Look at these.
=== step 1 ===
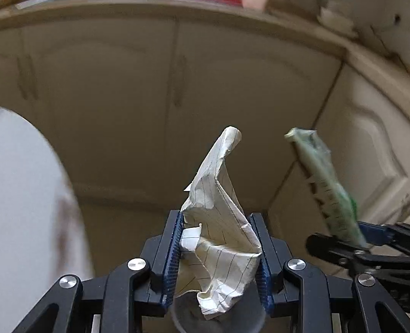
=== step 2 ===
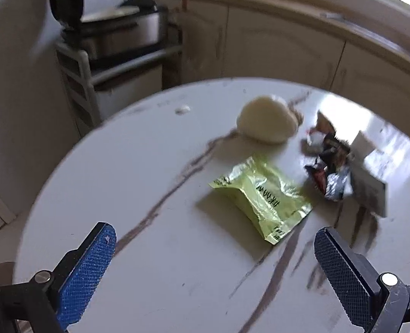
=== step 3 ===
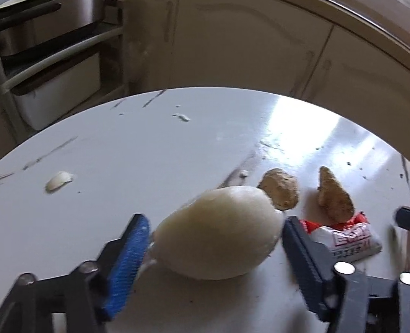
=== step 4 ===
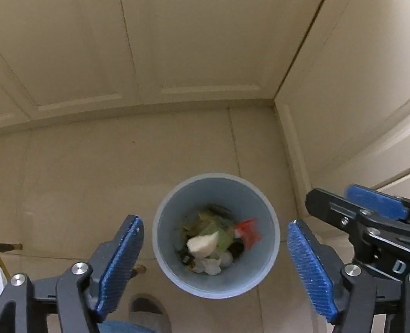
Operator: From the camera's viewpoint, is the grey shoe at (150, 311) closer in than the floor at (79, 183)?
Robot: yes
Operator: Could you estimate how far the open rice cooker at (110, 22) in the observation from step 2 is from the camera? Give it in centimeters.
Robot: Its depth is about 68.5 centimeters.
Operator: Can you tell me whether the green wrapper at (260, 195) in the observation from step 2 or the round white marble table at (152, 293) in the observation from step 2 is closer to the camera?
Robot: Pretty sure it's the round white marble table.
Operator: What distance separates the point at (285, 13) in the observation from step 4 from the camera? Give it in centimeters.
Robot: The camera is 47.4 centimeters from the point at (285, 13) in the observation from step 4.
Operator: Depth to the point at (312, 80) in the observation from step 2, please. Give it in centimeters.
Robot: The depth is 75.6 centimeters.
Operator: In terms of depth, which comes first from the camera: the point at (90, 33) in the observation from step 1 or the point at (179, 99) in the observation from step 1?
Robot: The point at (90, 33) in the observation from step 1, I think.
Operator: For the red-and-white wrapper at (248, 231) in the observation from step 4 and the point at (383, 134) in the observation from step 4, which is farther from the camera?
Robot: The red-and-white wrapper at (248, 231) in the observation from step 4 is the more distant one.
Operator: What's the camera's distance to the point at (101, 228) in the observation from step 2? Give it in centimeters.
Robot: Somewhere near 10.2 centimeters.
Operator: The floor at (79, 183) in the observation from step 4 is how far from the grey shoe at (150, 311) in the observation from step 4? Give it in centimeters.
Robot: Roughly 46.8 centimeters.
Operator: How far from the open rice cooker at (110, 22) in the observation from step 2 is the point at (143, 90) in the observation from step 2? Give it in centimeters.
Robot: Approximately 34.2 centimeters.
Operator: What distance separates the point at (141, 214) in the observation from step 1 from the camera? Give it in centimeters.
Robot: 100.9 centimeters.
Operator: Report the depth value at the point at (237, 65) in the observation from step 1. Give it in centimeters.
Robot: About 59.7 centimeters.
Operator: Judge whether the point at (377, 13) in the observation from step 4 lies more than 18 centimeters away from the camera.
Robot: yes
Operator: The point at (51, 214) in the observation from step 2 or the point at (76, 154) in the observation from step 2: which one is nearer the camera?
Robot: Closer: the point at (51, 214) in the observation from step 2
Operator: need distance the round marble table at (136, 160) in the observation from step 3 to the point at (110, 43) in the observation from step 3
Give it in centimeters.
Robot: It's about 66.1 centimeters.
